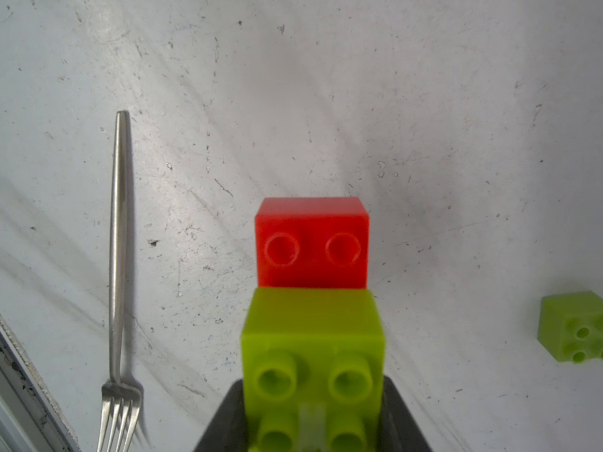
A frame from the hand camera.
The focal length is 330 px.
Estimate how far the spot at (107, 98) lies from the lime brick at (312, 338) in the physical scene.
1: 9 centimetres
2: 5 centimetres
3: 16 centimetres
3
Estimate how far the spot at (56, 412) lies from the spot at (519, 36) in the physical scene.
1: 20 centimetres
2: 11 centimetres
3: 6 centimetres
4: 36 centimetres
4
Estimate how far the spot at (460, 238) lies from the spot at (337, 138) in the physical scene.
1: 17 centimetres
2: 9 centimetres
2
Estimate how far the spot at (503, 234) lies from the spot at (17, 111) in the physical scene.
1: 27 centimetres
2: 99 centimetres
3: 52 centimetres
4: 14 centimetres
1
